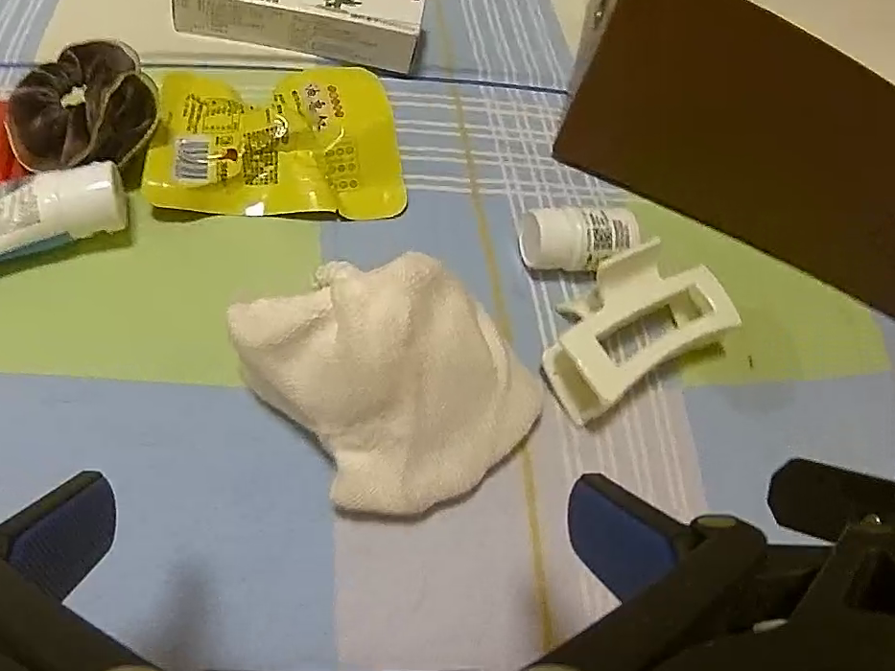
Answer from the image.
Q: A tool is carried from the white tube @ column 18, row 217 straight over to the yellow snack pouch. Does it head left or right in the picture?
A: right
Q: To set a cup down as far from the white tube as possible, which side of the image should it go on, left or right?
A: right
